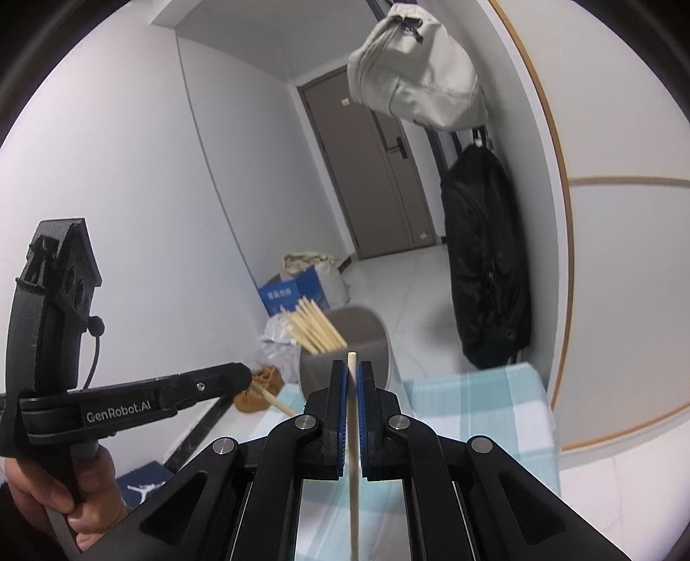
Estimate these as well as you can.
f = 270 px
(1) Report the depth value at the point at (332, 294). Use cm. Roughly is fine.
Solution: 174 cm
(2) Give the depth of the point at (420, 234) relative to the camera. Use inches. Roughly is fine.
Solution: 99 in
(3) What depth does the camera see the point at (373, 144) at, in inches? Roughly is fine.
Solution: 87 in
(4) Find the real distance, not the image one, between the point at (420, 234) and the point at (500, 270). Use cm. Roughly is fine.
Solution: 222 cm
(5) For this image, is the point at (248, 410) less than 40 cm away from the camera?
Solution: No
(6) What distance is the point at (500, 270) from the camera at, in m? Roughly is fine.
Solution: 0.41 m
